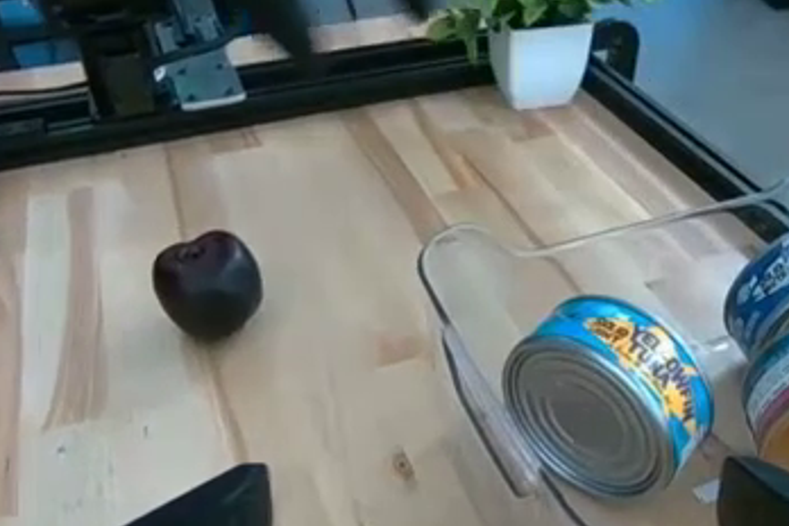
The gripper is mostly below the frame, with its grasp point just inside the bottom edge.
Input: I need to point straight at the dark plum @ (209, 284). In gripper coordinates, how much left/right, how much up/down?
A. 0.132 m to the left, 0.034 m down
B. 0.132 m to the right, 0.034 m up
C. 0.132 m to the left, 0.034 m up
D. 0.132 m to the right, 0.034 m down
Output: A
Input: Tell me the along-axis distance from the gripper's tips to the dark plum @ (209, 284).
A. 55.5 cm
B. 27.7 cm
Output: B
